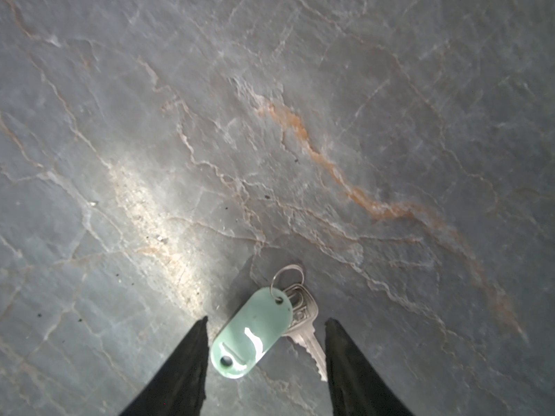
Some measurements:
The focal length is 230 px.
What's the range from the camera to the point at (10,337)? 108 millimetres.
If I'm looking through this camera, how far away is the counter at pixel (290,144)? 109 millimetres.
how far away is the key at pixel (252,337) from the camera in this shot 107 millimetres.
